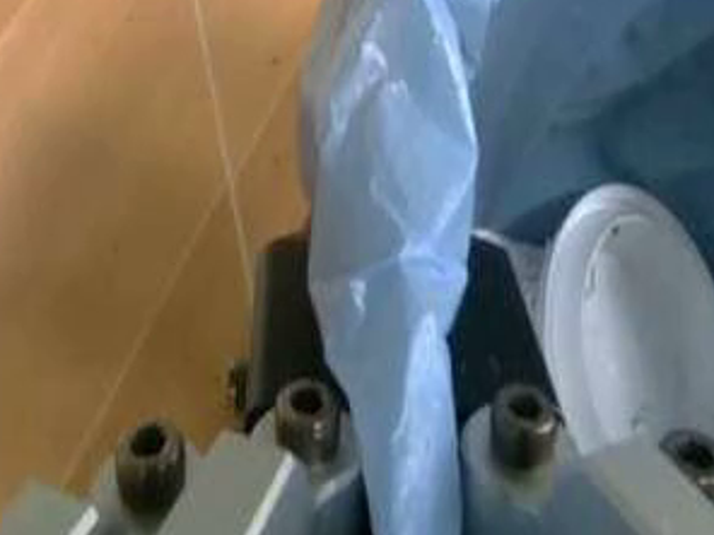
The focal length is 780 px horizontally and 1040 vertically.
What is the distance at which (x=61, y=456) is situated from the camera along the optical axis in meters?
0.388

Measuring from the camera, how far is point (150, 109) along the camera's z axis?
44.7 cm

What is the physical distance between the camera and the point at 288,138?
0.462 m

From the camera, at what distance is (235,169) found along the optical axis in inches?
17.71

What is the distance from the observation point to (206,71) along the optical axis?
0.462m

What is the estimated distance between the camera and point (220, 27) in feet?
1.548

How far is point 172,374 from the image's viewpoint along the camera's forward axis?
0.411m

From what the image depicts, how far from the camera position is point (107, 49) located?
1.479 feet
